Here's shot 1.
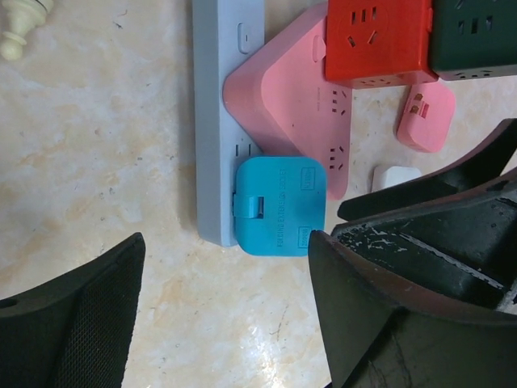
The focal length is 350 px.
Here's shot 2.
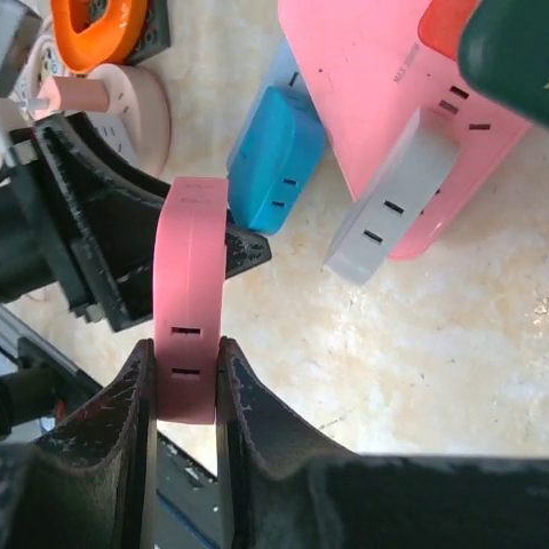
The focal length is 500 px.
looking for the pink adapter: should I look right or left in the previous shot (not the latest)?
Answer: right
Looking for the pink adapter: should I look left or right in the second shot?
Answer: left
